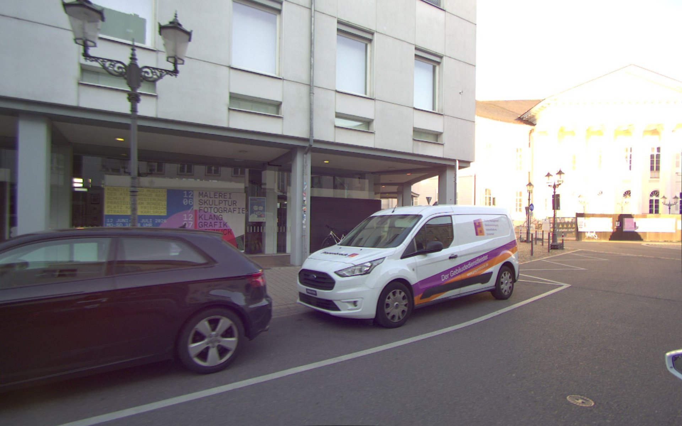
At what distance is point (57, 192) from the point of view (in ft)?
33.2

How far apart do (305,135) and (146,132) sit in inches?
167

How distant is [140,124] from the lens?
8.45m

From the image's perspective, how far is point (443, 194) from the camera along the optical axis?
45.5 ft

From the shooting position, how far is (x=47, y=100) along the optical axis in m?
7.43

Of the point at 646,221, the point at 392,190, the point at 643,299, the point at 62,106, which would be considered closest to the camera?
the point at 643,299

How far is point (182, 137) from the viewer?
979cm

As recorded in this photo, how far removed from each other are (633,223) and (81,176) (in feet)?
150

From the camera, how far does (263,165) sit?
43.4 feet

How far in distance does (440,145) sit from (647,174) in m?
44.5

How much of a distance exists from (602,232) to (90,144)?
4082cm

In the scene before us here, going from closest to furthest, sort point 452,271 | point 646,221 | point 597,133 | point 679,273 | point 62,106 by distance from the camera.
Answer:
point 452,271
point 62,106
point 679,273
point 646,221
point 597,133

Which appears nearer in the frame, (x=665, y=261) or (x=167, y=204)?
(x=167, y=204)

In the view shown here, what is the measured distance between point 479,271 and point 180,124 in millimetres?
7644

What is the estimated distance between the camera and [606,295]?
22.4 feet

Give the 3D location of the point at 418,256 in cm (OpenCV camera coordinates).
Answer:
(115, 60, 534)

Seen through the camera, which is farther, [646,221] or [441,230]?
[646,221]

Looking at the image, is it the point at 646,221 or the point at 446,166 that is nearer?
the point at 446,166

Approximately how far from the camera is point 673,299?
6.47 m

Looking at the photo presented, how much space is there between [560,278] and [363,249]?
642 cm

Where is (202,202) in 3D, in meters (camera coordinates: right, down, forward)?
(-4.77, -0.43, 11.80)

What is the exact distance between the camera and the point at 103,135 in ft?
31.3

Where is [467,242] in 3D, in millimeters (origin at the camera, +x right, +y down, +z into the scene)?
(2202, 466, 6190)
